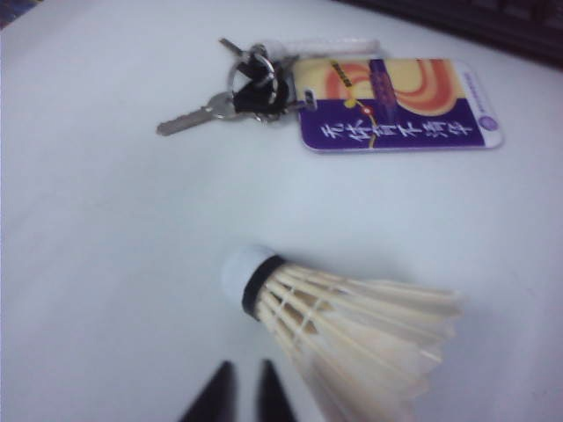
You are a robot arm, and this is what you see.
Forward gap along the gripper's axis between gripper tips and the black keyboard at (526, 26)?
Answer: Approximately 7.7 in
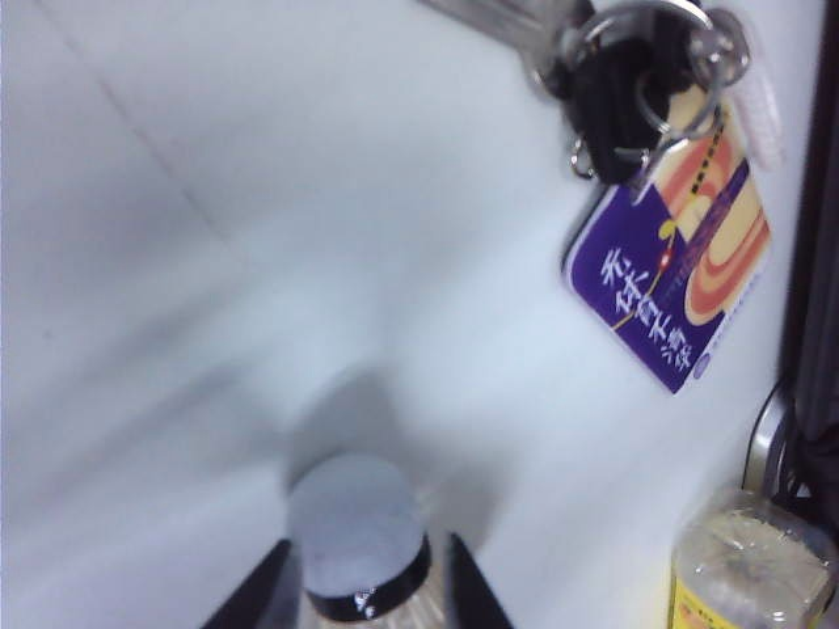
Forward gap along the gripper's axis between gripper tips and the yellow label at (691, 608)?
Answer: Approximately 4.7 in
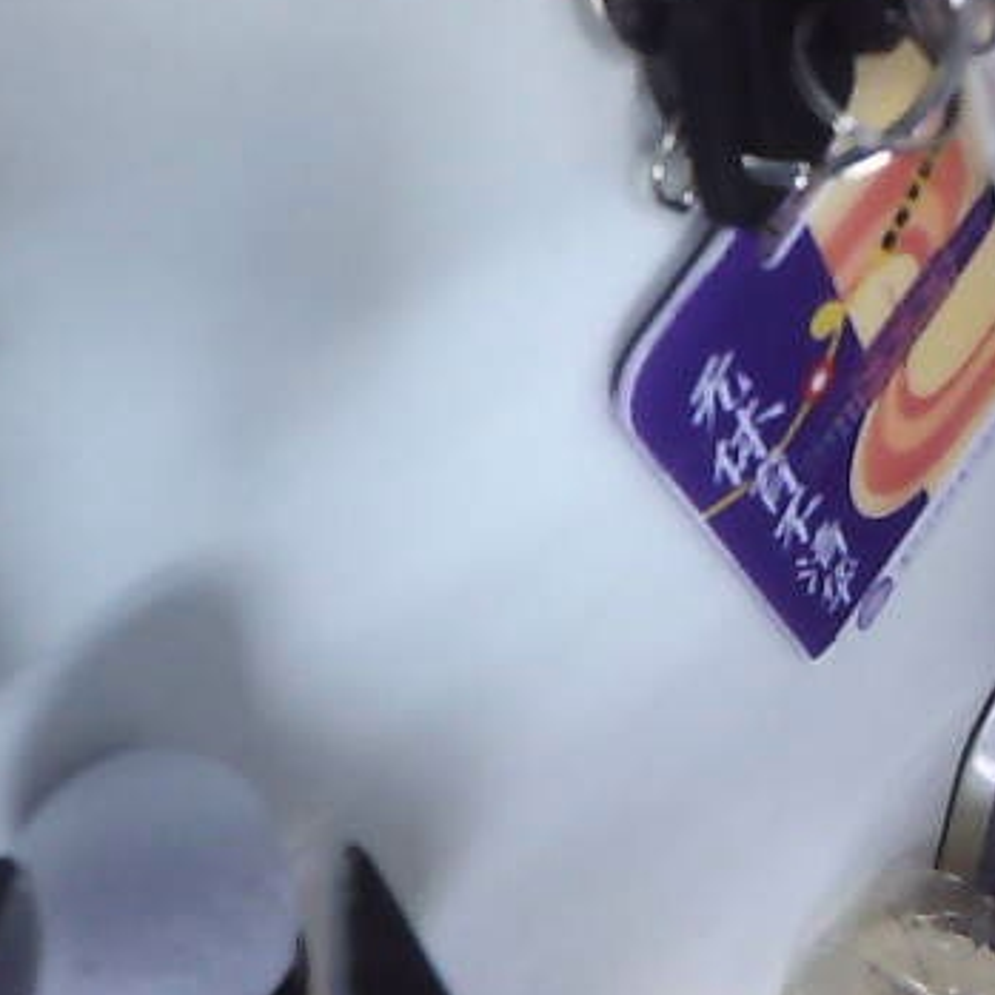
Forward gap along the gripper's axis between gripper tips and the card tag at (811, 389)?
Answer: Approximately 3.6 in
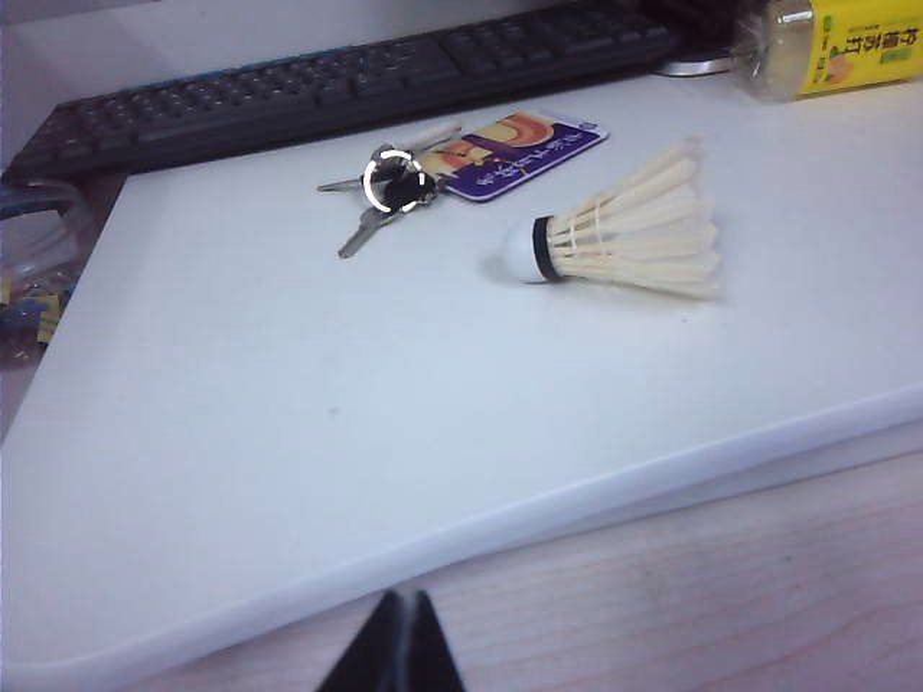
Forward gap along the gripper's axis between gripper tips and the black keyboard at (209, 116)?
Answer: Approximately 14.7 in
